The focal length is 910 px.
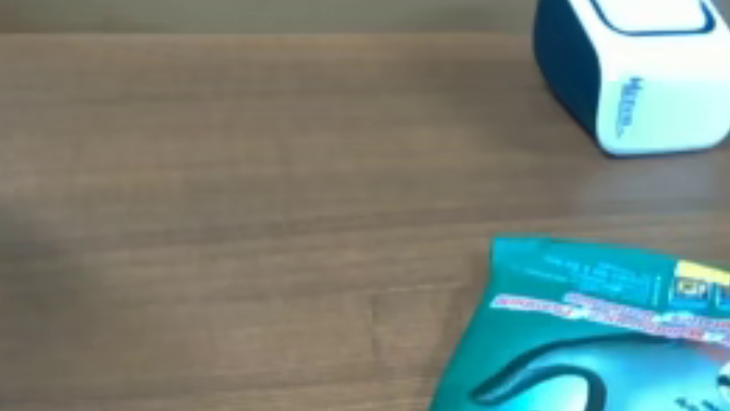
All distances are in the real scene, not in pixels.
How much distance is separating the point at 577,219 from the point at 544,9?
5.98 inches

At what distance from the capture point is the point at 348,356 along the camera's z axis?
35.3 centimetres

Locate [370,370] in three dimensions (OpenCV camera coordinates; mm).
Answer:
(2, 62, 346)

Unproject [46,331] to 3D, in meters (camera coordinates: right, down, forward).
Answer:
(-0.123, 0.048, 0.353)

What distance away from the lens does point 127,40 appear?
57.9cm

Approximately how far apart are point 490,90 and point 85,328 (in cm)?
29.6

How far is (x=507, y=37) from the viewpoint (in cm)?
62.7

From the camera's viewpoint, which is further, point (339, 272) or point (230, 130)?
point (230, 130)

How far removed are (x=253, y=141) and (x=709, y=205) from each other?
0.24 m

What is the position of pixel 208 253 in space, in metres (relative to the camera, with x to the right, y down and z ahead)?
(-0.068, 0.021, 0.400)

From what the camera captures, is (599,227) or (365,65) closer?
(599,227)

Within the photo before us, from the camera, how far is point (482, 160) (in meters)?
0.48

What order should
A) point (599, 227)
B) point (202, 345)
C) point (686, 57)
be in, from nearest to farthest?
point (202, 345) → point (599, 227) → point (686, 57)

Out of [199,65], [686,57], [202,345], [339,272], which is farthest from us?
[199,65]

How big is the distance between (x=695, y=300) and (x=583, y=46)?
18.9 centimetres

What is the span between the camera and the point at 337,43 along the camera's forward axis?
59.7cm

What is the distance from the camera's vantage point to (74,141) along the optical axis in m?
0.47

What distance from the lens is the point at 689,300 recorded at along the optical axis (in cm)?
34.7

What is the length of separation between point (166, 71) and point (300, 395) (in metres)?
0.28

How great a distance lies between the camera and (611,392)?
30.7cm

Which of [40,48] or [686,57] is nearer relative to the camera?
[686,57]

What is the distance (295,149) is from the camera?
1.574 ft

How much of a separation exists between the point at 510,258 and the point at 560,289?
30mm
